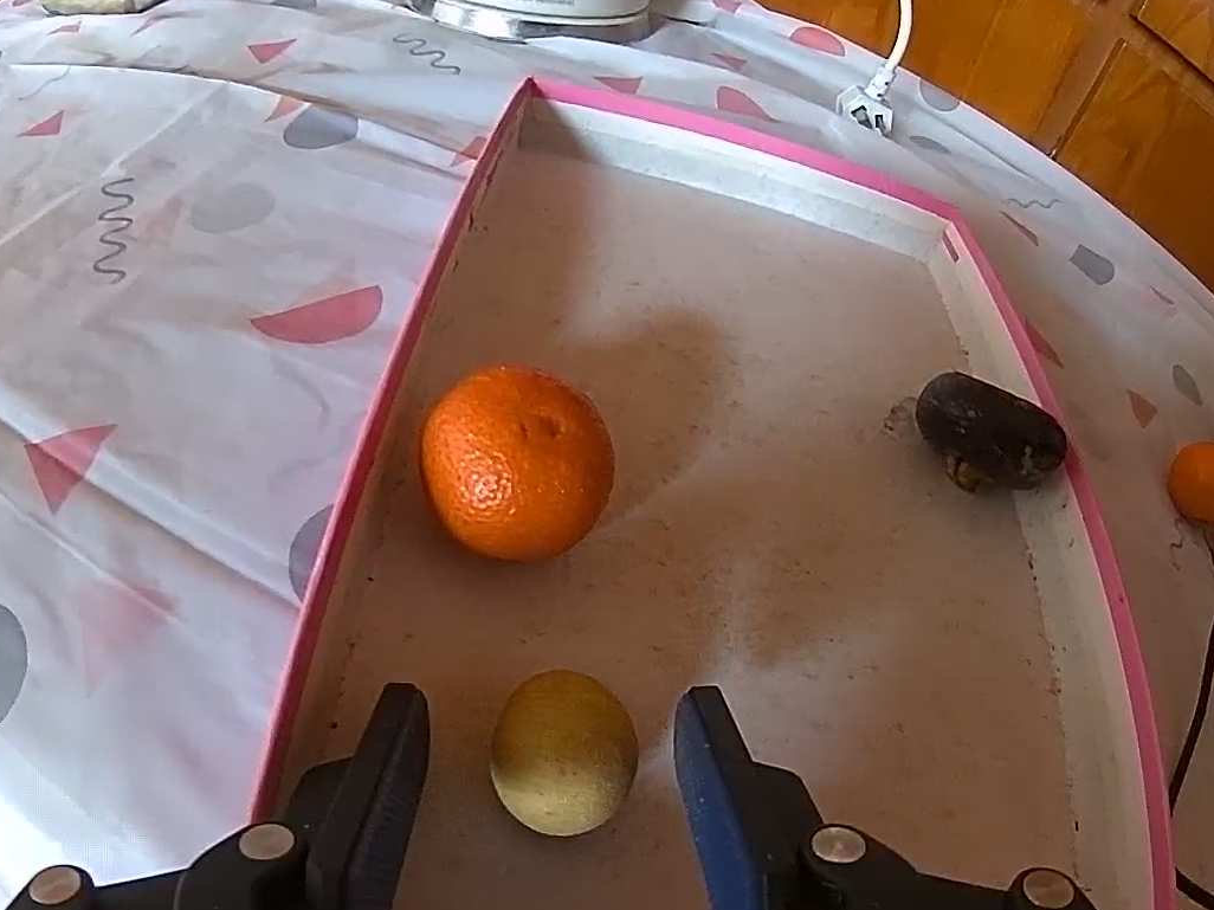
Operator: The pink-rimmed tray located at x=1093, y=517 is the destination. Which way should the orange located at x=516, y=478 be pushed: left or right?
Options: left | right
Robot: right
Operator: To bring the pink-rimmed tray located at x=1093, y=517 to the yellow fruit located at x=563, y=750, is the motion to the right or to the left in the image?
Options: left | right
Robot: left
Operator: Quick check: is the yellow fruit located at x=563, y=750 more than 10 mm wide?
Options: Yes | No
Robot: Yes
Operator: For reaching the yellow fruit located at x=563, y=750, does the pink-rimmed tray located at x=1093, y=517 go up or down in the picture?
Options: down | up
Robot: down
